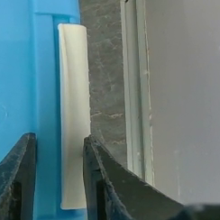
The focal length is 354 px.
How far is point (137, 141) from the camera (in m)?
0.408
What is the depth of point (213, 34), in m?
0.312
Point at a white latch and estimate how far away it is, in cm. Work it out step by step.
Pixel: (73, 99)
Opposite edges: (73, 23), (76, 208)
Span in the image = sqrt((76 - 73)^2 + (208 - 23)^2) = 185 px
Real span ≈ 8.0 cm
Distance = focal length * real span / span in the image = 354 * 8.0 / 185 = 15.3 cm
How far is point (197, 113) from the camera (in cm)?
33.7
